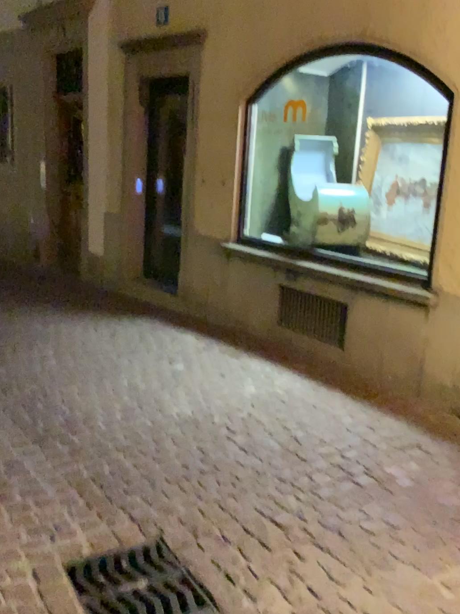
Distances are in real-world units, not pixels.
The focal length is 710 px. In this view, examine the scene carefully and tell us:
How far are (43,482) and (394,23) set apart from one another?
10.5 ft

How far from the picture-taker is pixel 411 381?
14.2ft

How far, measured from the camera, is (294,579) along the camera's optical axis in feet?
8.27

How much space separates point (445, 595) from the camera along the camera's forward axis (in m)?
2.44

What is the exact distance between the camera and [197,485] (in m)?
3.21

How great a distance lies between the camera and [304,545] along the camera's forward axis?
275cm

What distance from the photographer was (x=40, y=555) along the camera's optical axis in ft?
8.60

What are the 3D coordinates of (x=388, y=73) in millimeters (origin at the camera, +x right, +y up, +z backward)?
(1098, 1616, -4901)

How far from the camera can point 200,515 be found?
2.96 meters

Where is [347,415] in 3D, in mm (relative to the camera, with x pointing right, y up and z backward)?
(672, -617, -4130)

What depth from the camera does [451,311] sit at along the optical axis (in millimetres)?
4062

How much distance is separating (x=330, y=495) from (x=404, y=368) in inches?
55.9

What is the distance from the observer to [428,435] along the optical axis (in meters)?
3.90

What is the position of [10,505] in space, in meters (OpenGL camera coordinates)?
(-0.91, -0.82, -2.97)
